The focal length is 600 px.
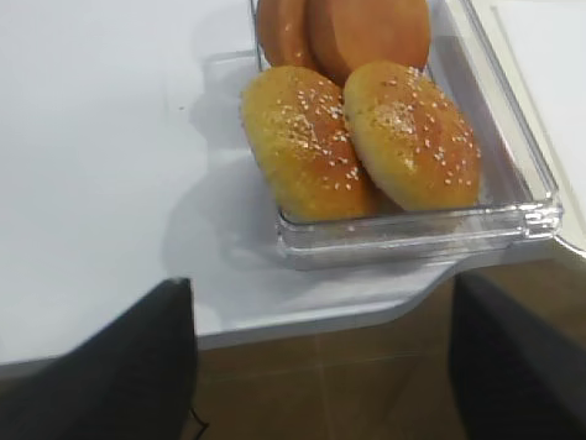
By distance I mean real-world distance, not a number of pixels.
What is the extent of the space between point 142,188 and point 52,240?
0.054m

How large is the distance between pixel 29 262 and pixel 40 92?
0.125 m

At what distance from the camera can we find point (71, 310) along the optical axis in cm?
30.2

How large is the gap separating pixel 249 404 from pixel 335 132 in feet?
3.131

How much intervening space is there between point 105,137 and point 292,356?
89.6 centimetres

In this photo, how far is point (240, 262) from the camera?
12.50 inches

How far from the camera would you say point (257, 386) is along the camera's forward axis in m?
1.165

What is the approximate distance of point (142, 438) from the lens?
92mm

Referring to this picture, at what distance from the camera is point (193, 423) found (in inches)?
44.55

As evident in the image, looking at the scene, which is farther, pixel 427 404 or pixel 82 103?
pixel 427 404

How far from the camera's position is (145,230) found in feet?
1.078

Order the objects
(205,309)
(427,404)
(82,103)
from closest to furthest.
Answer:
1. (205,309)
2. (82,103)
3. (427,404)

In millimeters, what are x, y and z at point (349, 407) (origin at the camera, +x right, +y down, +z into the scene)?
(106, 350, 1146)

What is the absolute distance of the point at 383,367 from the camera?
118.7 cm

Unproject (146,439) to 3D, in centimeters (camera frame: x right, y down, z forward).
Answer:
(-2.2, 3.3, 9.4)

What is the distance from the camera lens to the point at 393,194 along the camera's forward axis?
11.01 inches

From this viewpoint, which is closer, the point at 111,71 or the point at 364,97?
the point at 364,97

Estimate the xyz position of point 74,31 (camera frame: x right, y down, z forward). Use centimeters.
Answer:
(-14.9, -12.9, 41.9)

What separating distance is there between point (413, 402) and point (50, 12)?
37.64 inches

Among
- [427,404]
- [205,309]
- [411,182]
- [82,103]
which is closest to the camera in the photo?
[411,182]

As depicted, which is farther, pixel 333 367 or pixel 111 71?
pixel 333 367

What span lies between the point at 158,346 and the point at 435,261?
0.778ft

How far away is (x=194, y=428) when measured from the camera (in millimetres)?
1125
